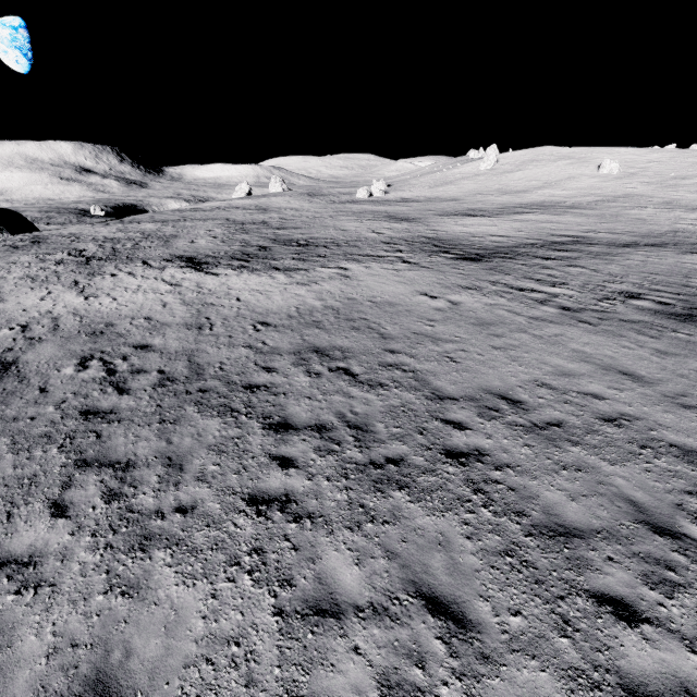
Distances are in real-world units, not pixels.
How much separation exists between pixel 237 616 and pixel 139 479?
3651mm

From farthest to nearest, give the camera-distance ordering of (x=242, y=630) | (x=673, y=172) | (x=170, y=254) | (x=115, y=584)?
(x=673, y=172) → (x=170, y=254) → (x=115, y=584) → (x=242, y=630)

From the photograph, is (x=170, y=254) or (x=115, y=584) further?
(x=170, y=254)

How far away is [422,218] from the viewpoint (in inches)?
1753

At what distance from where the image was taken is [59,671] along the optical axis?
4.30 metres

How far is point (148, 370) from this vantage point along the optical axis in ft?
36.3

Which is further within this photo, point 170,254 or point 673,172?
point 673,172

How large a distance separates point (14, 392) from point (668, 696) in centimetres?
1485

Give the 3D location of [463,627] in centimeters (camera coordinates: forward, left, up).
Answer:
(463, -153, -371)

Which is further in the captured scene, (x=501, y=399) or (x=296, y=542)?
(x=501, y=399)

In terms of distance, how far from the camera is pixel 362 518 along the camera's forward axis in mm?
6129

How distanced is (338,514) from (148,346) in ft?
32.9

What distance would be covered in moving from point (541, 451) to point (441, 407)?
2400 mm

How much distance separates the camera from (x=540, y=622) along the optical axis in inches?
184

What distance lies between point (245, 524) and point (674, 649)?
617cm

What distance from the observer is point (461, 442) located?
7809 millimetres

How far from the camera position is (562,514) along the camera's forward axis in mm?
6121

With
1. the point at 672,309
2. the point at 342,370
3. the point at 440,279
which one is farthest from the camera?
the point at 440,279

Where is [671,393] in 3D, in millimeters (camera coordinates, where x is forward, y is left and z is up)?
(9336, -8650, -1211)

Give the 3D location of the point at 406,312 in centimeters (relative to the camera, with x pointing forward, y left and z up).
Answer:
(1530, -256, 160)

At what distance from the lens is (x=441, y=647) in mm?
4441

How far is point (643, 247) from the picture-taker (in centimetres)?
2670

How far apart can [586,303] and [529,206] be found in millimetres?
41145
